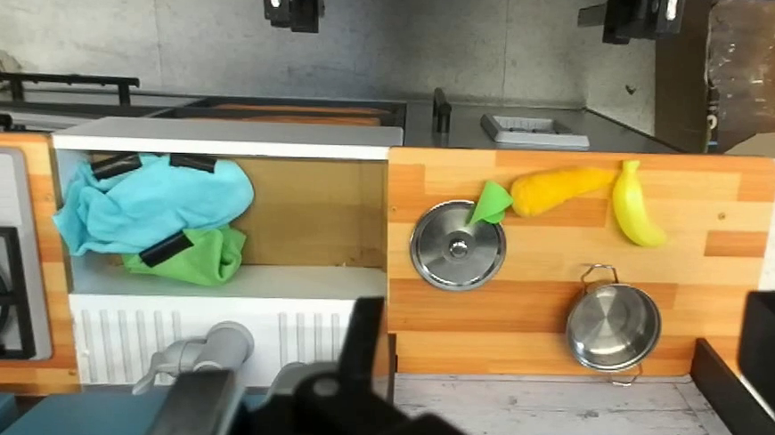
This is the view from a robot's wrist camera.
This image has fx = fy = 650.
Operator: Hey, how wide's the metal pot seen at <613, 328> (cm)?
Robot: 9.8
Operator: depth of the metal pot seen at <613, 328>
Answer in cm.
Robot: 69.6
Operator: Need depth of the toy banana seen at <633, 207> from the camera. Answer in cm.
Robot: 63.7
Operator: What's the straight distance from the metal pot seen at <613, 328> over to the toy banana seen at <633, 207> (cm)?
Robot: 13.9
